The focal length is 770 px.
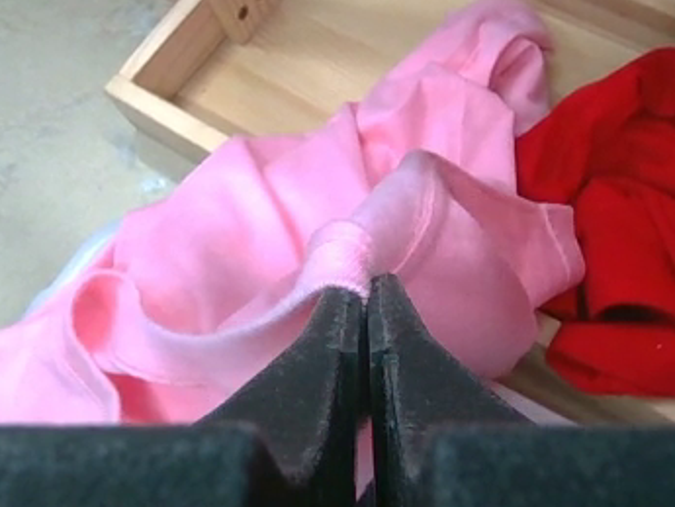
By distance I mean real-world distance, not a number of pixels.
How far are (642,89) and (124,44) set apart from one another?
1.269ft

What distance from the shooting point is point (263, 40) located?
563mm

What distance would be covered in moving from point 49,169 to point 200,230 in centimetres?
23.9

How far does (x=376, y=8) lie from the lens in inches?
21.79

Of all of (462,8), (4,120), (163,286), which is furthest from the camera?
(4,120)

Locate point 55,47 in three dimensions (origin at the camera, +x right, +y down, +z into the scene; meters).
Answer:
(-0.223, -0.163, 0.608)

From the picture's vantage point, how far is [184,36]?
53.3 centimetres

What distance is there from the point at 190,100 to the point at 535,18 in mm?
247

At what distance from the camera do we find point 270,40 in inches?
22.10

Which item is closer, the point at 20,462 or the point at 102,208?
the point at 20,462

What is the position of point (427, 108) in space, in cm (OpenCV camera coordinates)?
(5.3, -8.5, 44.6)

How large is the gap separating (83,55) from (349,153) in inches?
11.50

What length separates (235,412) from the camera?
0.274 feet

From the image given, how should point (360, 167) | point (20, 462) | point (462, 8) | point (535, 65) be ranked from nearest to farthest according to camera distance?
1. point (20, 462)
2. point (360, 167)
3. point (535, 65)
4. point (462, 8)

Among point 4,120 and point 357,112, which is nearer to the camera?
point 357,112

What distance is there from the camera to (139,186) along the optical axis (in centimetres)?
54.2

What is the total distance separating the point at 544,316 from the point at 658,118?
0.469 feet

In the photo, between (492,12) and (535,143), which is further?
(492,12)

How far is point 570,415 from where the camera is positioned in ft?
1.27

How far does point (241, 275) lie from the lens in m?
0.37

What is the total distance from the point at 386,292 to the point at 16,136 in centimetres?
52.6

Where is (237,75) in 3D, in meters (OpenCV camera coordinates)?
(-0.072, -0.130, 0.555)

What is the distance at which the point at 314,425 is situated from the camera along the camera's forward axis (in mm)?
78
